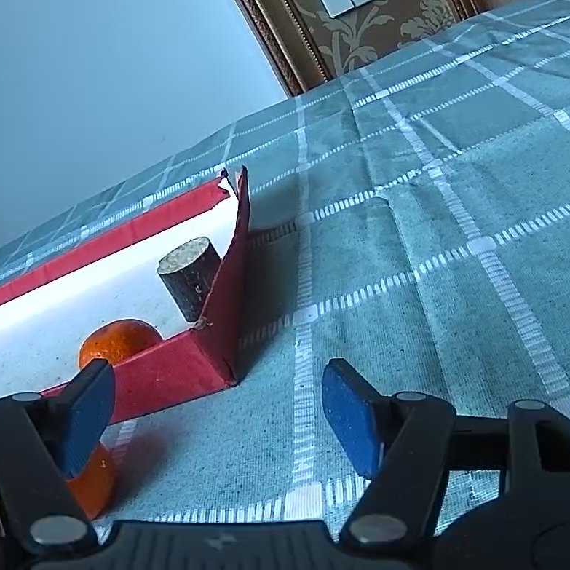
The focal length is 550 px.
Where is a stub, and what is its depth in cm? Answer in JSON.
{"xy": [191, 277], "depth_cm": 28.4}
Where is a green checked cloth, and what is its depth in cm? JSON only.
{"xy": [553, 228], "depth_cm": 20.4}
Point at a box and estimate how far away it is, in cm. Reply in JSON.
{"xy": [182, 374], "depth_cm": 23.1}
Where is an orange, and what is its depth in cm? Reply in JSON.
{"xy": [95, 483], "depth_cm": 19.2}
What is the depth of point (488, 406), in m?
0.150
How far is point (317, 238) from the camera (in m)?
0.313
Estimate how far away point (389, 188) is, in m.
0.318
